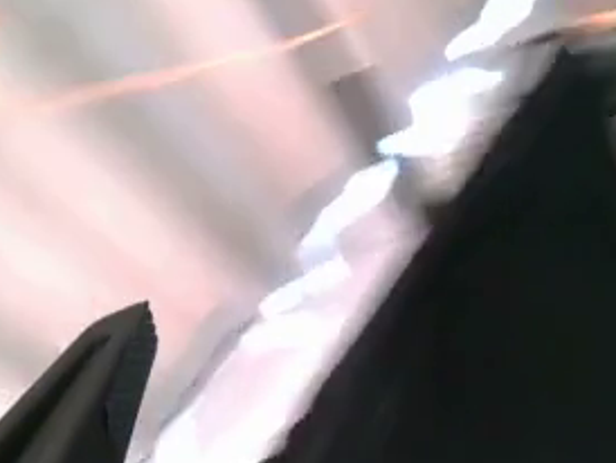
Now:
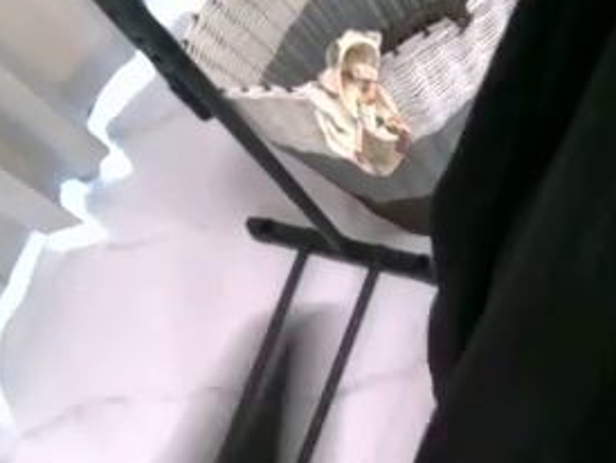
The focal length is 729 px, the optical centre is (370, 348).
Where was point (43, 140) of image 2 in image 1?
[265, 259]
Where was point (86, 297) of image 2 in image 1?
[274, 400]
